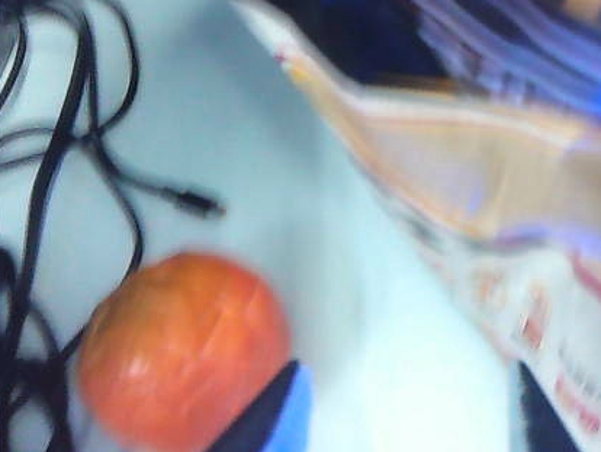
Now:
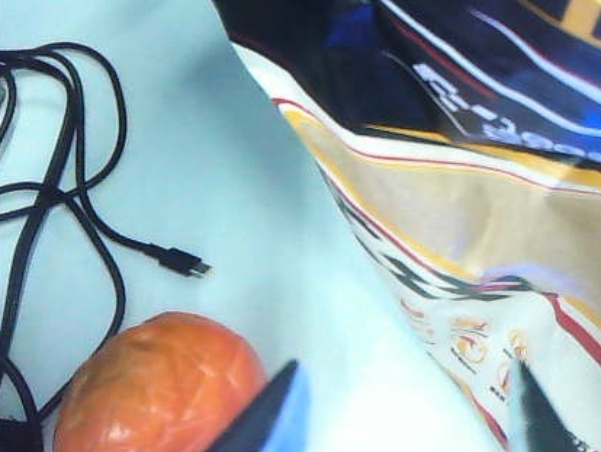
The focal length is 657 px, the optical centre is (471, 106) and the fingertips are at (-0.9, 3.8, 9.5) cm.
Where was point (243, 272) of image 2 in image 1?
[260, 215]
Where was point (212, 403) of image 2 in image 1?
[230, 341]
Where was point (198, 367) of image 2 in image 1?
[216, 307]
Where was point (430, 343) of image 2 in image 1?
[451, 291]
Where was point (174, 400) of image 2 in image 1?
[192, 338]
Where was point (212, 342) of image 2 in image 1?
[230, 283]
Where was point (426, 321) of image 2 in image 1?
[446, 266]
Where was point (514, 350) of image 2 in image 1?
[534, 302]
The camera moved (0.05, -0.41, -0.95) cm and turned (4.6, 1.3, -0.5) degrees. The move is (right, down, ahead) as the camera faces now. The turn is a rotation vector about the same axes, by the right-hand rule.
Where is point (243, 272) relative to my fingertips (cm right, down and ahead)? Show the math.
Same point in image 1: (260, 215)
Lens distortion: small
With the camera's turn undone = (260, 215) rotated by (-4.6, -1.3, 0.5) degrees = (239, 269)
Disparity in x = 239 − 243 = -4 px, too small to triangulate
Depth ≈ 33.3 cm
Right of the camera = (x − centre x) × depth / focal length = (243 − 471) × 33.3 / 657 = -11.6 cm
Down from the camera = (y − centre y) × depth / focal length = (272 − 106) × 33.3 / 657 = 8.4 cm
From the fingertips = (right, down, depth) − fingertips = (-11.6, 8.4, 33.3) − (-0.9, 3.8, 9.5) = (-10.7, 4.6, 23.8) cm
Between the fingers? no
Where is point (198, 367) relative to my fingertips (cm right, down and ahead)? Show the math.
Same point in image 1: (216, 307)
Lens distortion: small
With the camera's turn undone = (216, 307) rotated by (-4.6, -1.3, 0.5) degrees = (189, 366)
Disparity in x = 189 − 198 = -9 px, too small to triangulate
Depth ≈ 24.3 cm
Right of the camera = (x − centre x) × depth / focal length = (198 − 471) × 24.3 / 657 = -10.1 cm
Down from the camera = (y − centre y) × depth / focal length = (367 − 106) × 24.3 / 657 = 9.7 cm
From the fingertips = (right, down, depth) − fingertips = (-10.1, 9.7, 24.3) − (-0.9, 3.8, 9.5) = (-9.2, 5.9, 14.8) cm
Between the fingers? no
